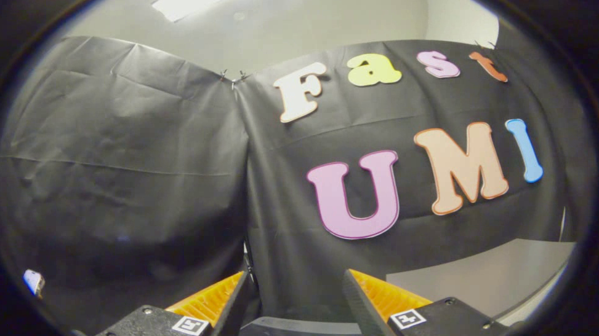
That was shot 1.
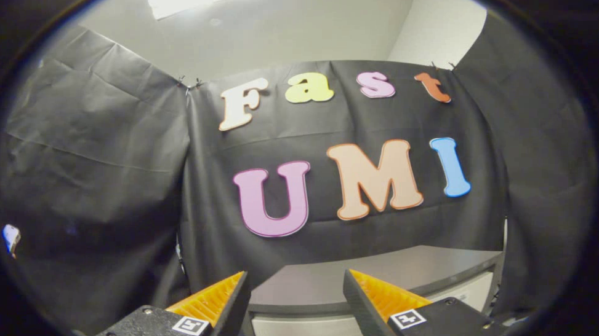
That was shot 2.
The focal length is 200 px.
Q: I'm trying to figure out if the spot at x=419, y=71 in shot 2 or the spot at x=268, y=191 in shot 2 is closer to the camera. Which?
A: Looks like the spot at x=268, y=191 in shot 2.
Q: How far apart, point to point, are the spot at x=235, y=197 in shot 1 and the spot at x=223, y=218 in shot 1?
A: The distance is about 4.0 inches.
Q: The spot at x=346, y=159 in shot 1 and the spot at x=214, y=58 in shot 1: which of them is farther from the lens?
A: The spot at x=214, y=58 in shot 1 is further away.
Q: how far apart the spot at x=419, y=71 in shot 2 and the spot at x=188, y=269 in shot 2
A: Around 64.5 inches, point to point.
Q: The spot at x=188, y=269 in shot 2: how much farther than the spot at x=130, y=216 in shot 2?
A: It's 5.2 inches deeper.
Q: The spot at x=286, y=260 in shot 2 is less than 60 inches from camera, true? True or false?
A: true
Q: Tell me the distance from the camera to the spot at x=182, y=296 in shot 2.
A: About 21.5 inches from the camera.
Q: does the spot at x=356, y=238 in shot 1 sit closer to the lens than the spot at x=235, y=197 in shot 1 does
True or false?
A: true
